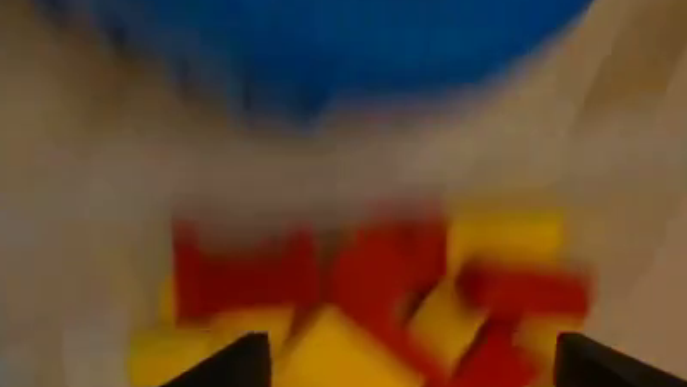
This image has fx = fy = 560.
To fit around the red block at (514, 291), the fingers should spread 23 mm.
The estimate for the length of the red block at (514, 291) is 68 mm.
